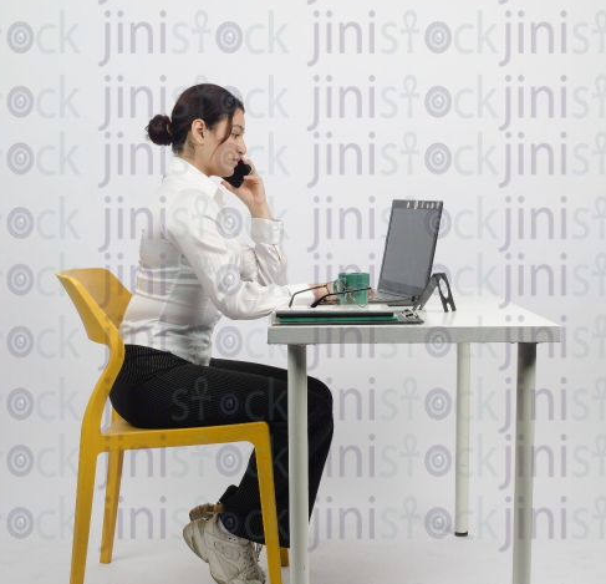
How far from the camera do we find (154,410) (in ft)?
7.16

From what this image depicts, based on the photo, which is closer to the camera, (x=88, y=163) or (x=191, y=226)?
(x=191, y=226)

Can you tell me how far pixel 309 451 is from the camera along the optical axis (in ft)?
7.31

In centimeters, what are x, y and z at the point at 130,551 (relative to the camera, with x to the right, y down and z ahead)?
(-49, 73, 266)

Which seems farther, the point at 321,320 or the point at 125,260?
the point at 125,260

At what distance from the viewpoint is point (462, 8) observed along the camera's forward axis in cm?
362

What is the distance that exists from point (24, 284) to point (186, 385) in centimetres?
164

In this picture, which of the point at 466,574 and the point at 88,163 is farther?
the point at 88,163

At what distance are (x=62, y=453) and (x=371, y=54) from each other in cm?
186

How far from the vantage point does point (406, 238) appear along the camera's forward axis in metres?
2.49

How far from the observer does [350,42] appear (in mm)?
3612

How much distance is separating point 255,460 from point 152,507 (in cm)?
94

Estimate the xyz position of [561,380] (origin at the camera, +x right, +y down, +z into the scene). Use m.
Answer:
(0.99, 0.34, 3.64)

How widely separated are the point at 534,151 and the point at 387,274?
1343mm

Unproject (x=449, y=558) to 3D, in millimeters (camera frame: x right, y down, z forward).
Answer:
(402, 730, 2588)

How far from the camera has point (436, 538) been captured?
276 centimetres

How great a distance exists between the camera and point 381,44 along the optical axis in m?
3.61

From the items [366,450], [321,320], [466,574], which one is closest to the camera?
[321,320]

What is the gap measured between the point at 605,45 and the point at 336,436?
1.80 meters

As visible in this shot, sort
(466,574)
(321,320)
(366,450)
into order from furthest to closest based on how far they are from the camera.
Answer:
(366,450), (466,574), (321,320)

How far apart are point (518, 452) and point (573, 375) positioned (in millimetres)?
1821

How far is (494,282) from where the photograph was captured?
3.63 meters

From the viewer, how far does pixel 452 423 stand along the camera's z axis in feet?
11.5
